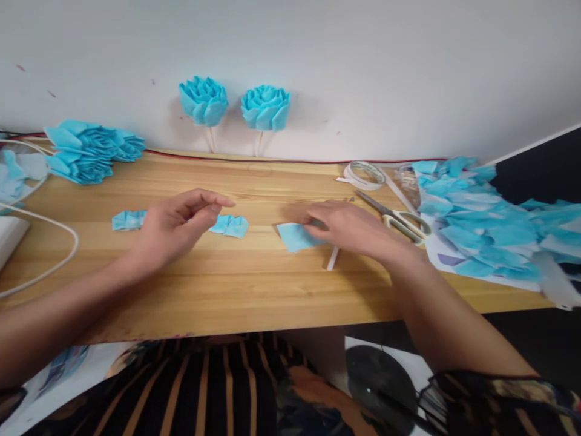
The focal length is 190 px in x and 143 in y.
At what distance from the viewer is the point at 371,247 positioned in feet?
0.791

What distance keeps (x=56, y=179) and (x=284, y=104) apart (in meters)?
0.383

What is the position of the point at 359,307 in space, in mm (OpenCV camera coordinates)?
(91, 162, 286)

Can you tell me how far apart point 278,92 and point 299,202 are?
217 mm

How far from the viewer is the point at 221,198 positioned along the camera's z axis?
18.5cm

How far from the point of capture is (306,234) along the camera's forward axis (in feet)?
1.050

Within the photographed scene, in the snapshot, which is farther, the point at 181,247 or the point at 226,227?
the point at 226,227

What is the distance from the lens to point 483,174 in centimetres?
53.3

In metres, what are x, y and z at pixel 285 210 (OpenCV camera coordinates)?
(-0.010, -0.017, 0.342)

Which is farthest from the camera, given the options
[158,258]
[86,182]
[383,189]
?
[383,189]

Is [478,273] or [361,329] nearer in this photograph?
[478,273]

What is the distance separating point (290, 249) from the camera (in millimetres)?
308

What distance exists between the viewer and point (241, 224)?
0.288 meters

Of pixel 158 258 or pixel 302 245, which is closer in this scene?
pixel 158 258

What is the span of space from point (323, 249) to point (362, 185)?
0.211 metres

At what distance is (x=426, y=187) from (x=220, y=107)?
0.443m

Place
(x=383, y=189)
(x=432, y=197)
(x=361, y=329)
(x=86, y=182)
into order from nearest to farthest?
1. (x=86, y=182)
2. (x=432, y=197)
3. (x=383, y=189)
4. (x=361, y=329)

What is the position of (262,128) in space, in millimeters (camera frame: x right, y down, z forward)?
(-41, -174, 274)

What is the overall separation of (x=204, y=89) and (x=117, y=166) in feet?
0.725

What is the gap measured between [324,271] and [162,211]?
0.821ft

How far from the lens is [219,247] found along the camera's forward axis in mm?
273

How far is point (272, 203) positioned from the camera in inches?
13.53

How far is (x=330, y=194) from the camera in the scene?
409mm
